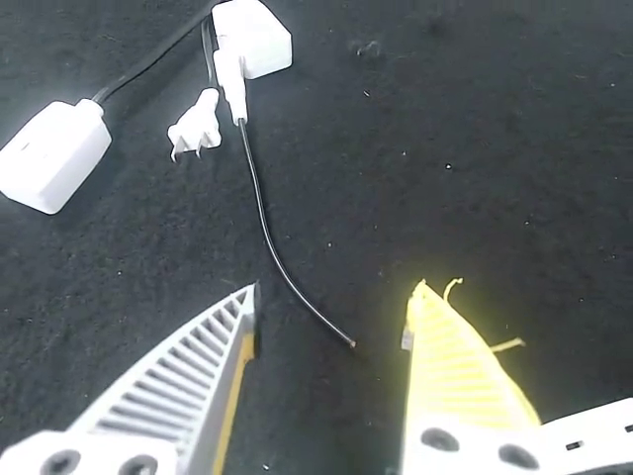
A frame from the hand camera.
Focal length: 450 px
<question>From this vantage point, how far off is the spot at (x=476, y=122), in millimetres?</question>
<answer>248 mm</answer>
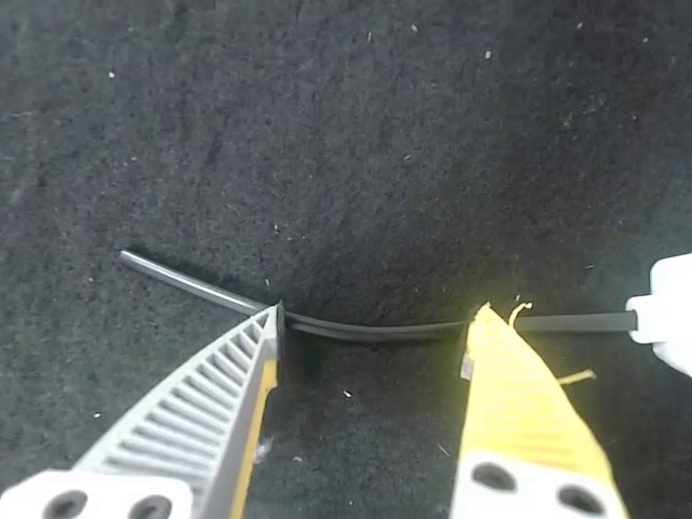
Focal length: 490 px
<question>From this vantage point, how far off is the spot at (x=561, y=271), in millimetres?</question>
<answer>129 mm</answer>
